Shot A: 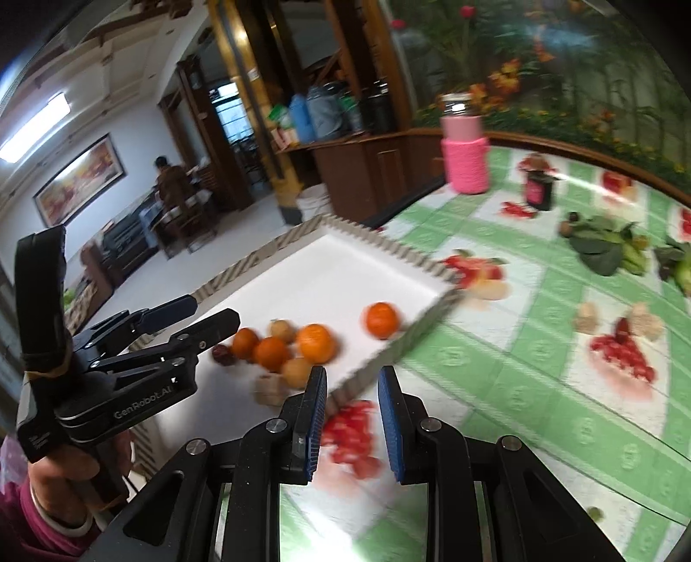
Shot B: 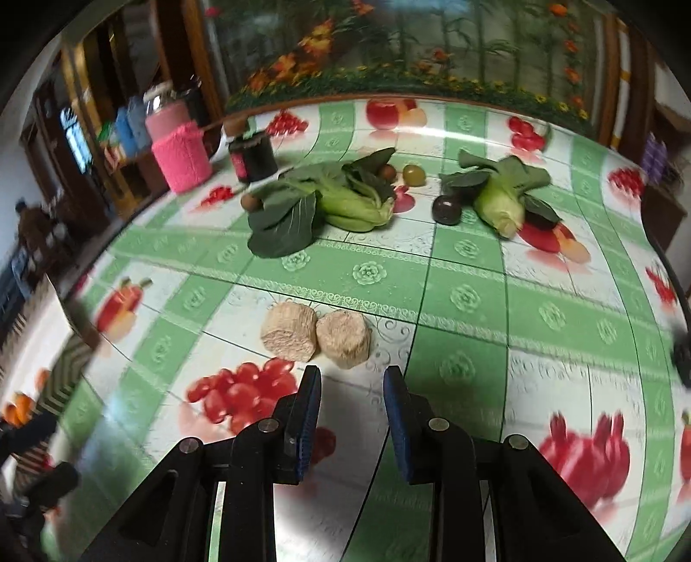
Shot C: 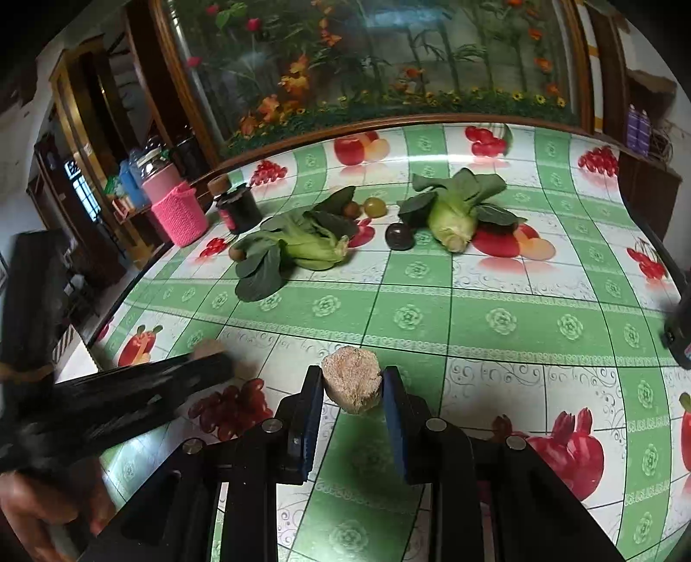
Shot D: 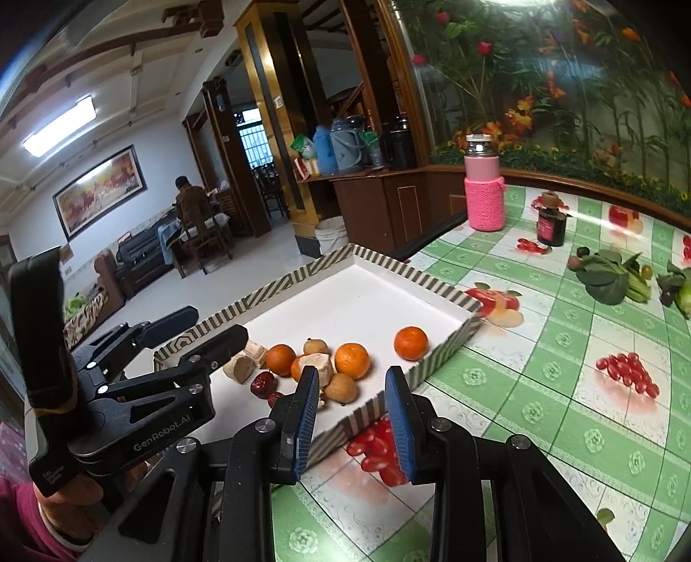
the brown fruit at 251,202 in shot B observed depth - 24.1 centimeters.
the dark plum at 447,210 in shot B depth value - 20.1 centimeters.
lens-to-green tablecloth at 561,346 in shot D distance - 21.1 centimeters.
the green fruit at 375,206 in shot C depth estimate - 28.6 centimeters.
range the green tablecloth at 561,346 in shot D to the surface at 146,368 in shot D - 230.7 centimeters.
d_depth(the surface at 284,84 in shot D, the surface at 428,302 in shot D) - 115.6 centimeters.
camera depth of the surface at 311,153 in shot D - 164.5 centimeters.
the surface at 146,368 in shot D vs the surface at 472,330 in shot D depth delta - 134.4 centimeters.
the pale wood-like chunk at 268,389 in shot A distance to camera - 19.8 centimeters.
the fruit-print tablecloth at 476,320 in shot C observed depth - 17.2 centimeters.
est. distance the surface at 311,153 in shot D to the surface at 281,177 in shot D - 58.0 centimeters.
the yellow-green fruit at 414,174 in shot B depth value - 24.4 centimeters.
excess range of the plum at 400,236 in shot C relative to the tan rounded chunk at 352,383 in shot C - 12.4 centimeters.
